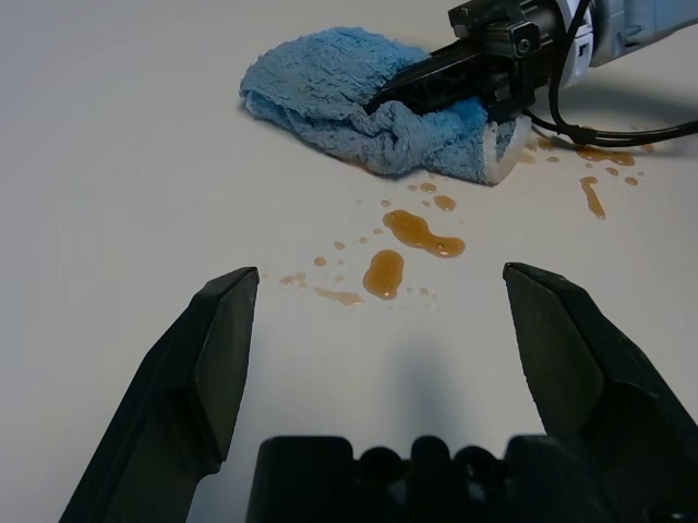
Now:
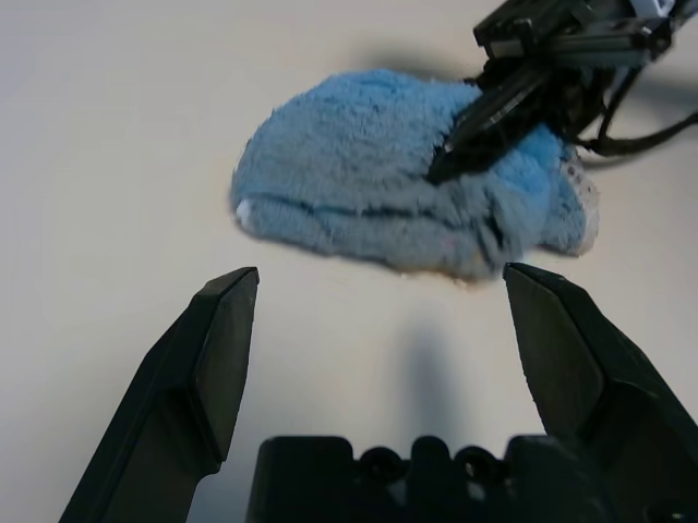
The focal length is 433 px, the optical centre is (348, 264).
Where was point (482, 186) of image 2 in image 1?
moved
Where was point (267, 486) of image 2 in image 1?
on the gripper
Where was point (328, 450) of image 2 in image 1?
on the gripper
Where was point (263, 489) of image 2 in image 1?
on the gripper
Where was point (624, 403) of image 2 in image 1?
on the gripper
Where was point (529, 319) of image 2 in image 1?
on the gripper
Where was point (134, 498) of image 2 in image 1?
on the gripper
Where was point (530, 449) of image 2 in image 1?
on the gripper
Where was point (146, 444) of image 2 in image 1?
on the gripper
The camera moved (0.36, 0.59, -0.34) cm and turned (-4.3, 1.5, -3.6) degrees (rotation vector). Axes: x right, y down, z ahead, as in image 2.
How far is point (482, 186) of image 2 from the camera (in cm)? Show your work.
In image 1: it moved, so can't triangulate
Depth by eye ~ 19.4 cm
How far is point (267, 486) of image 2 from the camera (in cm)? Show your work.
In image 1: it moves with the camera, so can't triangulate
Depth by eye ~ 6.3 cm
